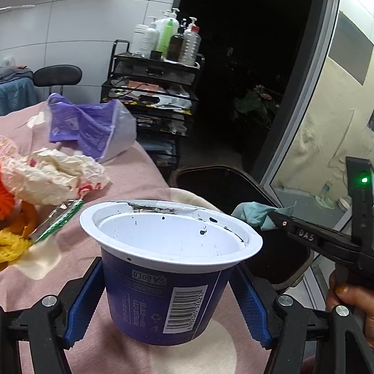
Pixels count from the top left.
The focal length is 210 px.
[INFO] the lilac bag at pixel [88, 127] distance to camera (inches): 10
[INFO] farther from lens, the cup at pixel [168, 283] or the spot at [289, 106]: spot at [289, 106]
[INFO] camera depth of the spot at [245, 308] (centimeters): 8
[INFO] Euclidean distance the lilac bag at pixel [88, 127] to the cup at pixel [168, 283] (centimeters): 25
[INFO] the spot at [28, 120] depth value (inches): 13
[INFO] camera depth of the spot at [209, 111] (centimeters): 329
